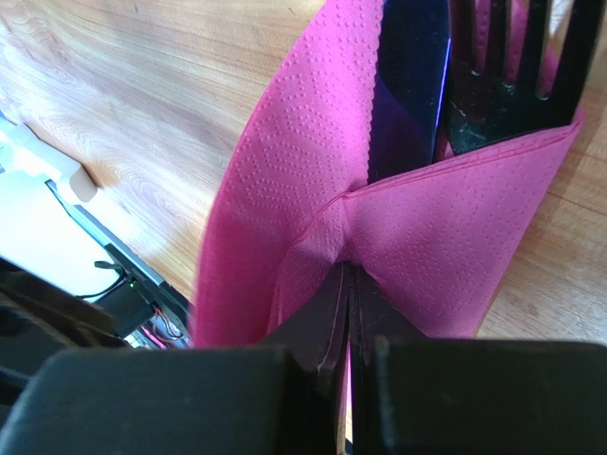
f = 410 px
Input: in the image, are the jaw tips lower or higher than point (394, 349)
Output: higher
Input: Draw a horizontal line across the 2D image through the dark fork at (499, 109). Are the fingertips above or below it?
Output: below
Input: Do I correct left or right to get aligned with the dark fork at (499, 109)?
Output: right
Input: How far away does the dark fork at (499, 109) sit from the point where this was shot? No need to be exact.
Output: 7 cm
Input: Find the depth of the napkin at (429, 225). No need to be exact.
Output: 10 cm
